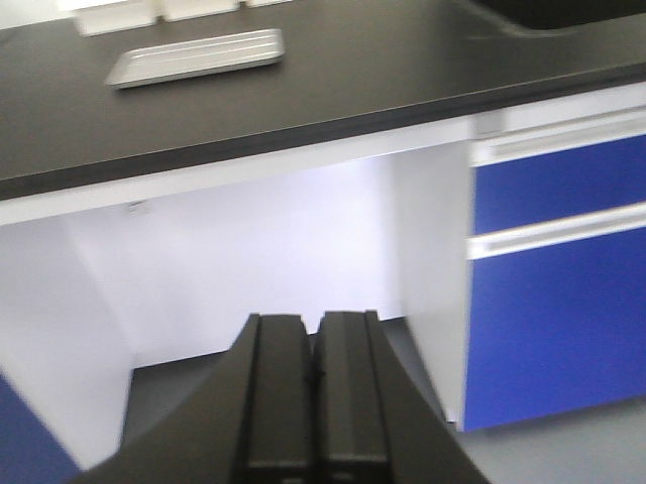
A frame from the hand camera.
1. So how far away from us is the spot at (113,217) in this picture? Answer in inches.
40in
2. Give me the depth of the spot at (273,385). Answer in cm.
9cm
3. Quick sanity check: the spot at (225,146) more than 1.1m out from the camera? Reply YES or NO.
NO
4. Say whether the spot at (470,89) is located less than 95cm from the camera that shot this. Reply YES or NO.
YES
